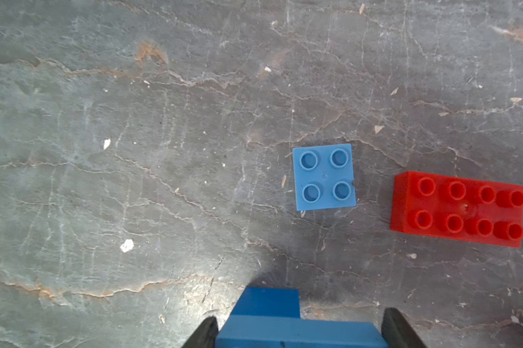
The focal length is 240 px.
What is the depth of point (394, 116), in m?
0.149
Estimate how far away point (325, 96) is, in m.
0.149
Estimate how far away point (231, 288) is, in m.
0.143
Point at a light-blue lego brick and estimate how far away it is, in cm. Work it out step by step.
Location: (321, 164)
Edge pixels: (321, 146), (326, 208)
Apparent size = √((326 − 321)² + (208 − 146)²) = 62 px
Real size ≈ 3.1 cm
Depth = focal length × real size ÷ apparent size = 240 × 3.1 ÷ 62 = 12.0 cm
